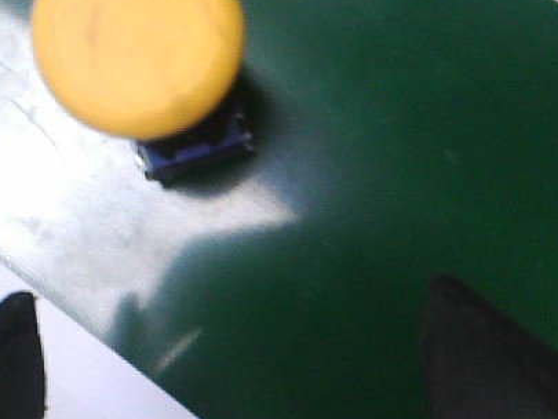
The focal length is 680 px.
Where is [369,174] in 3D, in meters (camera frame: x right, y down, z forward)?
(0.025, -0.010, 0.187)

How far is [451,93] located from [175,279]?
0.298 ft

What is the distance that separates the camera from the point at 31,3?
0.187m

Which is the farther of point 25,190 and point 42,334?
point 42,334

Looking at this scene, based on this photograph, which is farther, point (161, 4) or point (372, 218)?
point (372, 218)

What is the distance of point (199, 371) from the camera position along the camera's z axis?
18.3cm

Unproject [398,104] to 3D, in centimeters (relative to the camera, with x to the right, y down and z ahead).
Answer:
(3.3, -2.9, 18.8)

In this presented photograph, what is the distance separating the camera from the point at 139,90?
117mm

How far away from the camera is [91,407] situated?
25.1cm

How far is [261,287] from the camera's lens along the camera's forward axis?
18.5cm

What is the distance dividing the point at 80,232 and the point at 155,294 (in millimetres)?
27

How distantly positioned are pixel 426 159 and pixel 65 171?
0.326 feet

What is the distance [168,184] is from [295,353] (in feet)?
0.185

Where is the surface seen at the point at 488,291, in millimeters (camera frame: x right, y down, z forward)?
(55, 21, 186)

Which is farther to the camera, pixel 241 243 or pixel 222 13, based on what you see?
pixel 241 243

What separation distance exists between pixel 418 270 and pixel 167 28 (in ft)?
0.333

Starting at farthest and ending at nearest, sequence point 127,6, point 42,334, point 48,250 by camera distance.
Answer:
point 42,334, point 48,250, point 127,6

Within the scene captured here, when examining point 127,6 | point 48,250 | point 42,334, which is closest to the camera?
point 127,6

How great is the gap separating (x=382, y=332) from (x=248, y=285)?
0.037 metres

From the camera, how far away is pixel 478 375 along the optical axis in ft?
0.322

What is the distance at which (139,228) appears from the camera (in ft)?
0.606

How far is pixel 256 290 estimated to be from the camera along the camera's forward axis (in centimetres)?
18.5

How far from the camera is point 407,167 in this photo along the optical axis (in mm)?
188
